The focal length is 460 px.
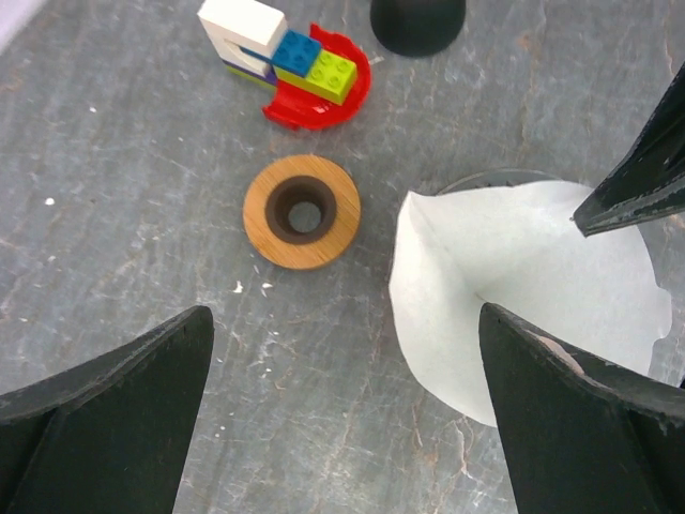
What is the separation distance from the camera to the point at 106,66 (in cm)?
46.1

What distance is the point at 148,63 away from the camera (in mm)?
458

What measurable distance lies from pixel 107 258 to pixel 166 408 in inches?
14.04

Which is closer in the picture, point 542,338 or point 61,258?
point 542,338

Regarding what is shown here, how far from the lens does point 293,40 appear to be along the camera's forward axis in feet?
1.261

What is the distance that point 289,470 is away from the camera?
37.9cm

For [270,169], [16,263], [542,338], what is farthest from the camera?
[16,263]

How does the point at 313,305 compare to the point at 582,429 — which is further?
the point at 313,305

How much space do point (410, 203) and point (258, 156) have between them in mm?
277

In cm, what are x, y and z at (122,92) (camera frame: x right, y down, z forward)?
(-21.5, -16.1, 45.4)

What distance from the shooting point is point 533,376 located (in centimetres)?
10.4

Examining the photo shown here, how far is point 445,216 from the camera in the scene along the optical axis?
0.599 ft

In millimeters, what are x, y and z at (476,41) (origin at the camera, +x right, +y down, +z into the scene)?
(128, -206, 438)

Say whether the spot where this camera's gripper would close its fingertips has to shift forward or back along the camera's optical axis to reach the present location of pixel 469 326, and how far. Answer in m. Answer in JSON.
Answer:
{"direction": "forward", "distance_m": 0.033}

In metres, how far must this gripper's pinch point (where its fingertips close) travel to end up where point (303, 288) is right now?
0.259

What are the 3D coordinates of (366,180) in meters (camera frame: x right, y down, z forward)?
(0.022, -0.069, 0.420)

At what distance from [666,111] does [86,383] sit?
0.183 meters

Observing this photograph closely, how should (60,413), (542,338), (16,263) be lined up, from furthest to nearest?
(16,263) > (542,338) > (60,413)

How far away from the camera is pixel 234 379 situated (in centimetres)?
39.5

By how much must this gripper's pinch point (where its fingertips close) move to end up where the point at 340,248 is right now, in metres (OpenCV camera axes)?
(-0.002, -0.026, 0.236)

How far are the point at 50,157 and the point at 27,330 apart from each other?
16.4 cm

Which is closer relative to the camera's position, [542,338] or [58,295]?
[542,338]

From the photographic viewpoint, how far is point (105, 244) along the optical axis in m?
0.426

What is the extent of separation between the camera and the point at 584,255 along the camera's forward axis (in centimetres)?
17.5

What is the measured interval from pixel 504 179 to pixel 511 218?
25.2cm

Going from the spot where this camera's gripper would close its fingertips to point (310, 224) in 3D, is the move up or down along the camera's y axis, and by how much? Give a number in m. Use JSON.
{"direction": "up", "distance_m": 0.048}
